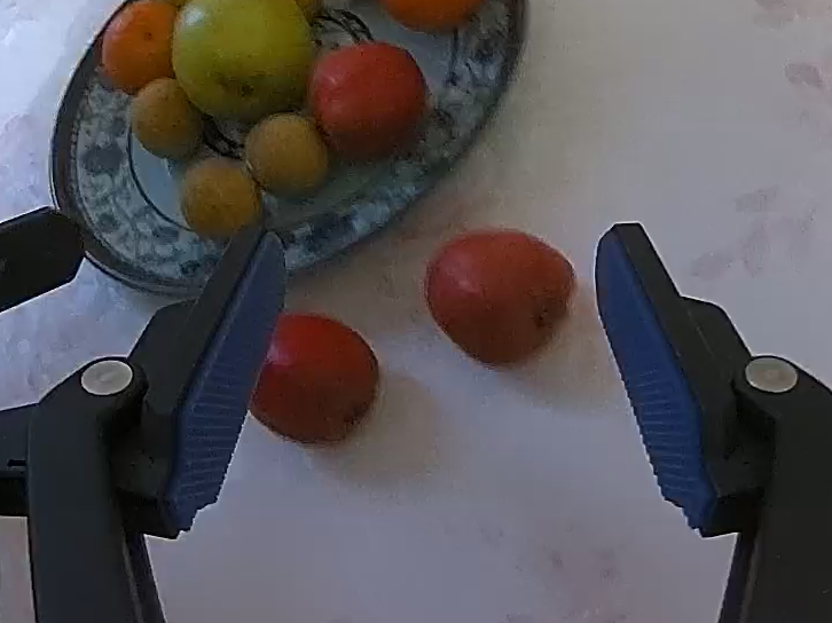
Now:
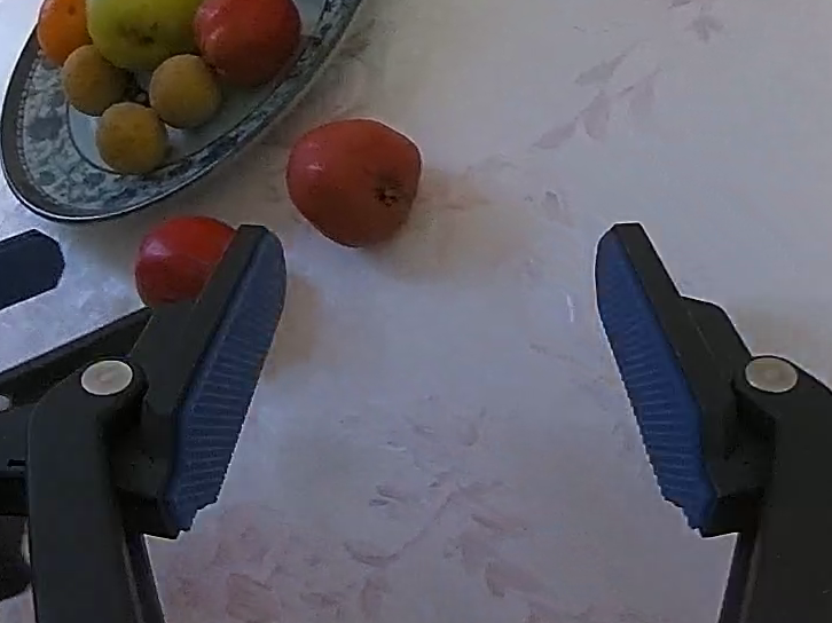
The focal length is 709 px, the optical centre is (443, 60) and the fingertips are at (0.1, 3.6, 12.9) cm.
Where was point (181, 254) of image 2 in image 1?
[301, 362]
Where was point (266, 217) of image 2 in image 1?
[380, 312]
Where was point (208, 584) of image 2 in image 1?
out of view
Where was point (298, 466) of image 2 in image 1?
[420, 586]
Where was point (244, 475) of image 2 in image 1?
[352, 590]
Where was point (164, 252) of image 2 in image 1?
[284, 358]
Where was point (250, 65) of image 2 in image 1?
[369, 140]
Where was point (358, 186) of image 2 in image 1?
[515, 309]
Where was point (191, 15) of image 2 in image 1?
[306, 74]
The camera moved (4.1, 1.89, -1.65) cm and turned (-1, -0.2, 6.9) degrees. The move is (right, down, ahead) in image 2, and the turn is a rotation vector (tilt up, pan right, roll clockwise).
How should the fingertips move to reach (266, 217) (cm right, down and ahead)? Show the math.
Match in image 1: (380, 312)
Lens distortion: small
Without the rotation = (380, 312) rotated by (1, 0.2, -6.9) degrees = (413, 304)
Shift in x = 413 - 266 = 147 px
Pixels from centre = 413 - 443 = -30 px
Depth = (focal length * move right - pixels from centre * move ahead) / shift = (709 * 4.1 - (-30) * (-1.65)) / 147 = (2906.9 - 49.5) / 147 = 2857.4 / 147 = 19.4 cm
Right of the camera ~ -5.1 cm
Down from the camera ~ 4.5 cm
From the fingertips = (right, down, depth) - fingertips = (-5.1, 4.5, 19.4) - (0.1, 3.6, 12.9) = (-5.2, 0.9, 6.5) cm
If I closed now, would that point be between the fingertips? no
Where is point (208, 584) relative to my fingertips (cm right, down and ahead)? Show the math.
Match in image 1: out of view, so can't triangulate
Estimated depth ~ 12.6 cm
Right of the camera ~ -5.6 cm
Down from the camera ~ 12.4 cm
From the fingertips = (right, down, depth) - fingertips = (-5.6, 12.4, 12.6) - (0.1, 3.6, 12.9) = (-5.7, 8.8, -0.3) cm
If I closed now, would that point be between the fingertips? no
